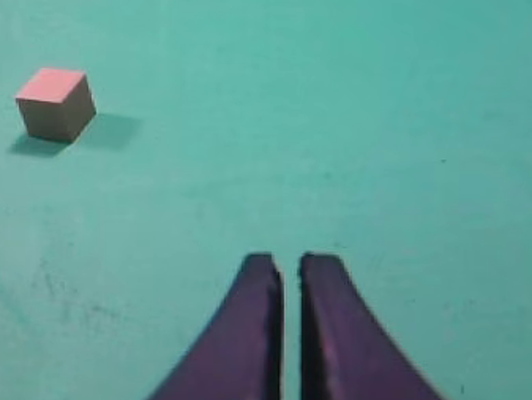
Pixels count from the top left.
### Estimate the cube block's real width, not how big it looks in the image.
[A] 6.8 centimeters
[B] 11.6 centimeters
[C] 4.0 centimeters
[C] 4.0 centimeters

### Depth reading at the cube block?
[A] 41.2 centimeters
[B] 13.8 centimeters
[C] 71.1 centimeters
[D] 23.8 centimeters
[A] 41.2 centimeters

